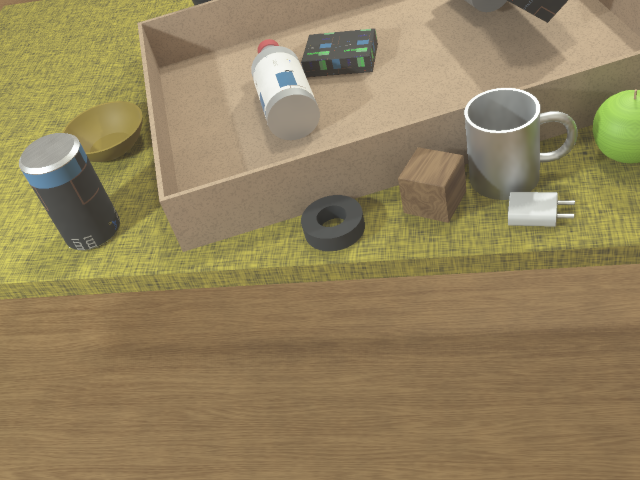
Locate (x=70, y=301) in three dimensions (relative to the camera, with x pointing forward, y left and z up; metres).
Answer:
(1.996, 0.645, -0.159)

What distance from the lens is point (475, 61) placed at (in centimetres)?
97.4

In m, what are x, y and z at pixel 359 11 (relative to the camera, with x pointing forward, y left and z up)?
(1.118, -0.057, 0.331)

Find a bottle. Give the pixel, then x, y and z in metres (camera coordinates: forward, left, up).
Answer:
(284, 92), at (0.895, 0.041, 0.171)

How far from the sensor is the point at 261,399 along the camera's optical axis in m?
1.67

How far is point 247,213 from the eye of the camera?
822 mm

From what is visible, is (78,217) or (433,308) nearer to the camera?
(78,217)

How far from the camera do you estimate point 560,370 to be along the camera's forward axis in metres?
1.57

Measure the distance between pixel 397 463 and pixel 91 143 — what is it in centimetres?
86.8

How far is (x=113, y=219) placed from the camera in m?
0.87

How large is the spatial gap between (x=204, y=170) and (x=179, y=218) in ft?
0.45

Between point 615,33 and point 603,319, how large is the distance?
83.5 cm

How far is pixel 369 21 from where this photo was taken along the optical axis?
1.09 meters

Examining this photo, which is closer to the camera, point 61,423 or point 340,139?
point 340,139

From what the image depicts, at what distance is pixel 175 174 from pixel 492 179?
0.38 metres

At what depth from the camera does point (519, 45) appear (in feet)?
3.21

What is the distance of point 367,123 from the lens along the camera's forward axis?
3.044ft

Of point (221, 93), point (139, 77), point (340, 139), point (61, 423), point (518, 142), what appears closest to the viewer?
point (518, 142)
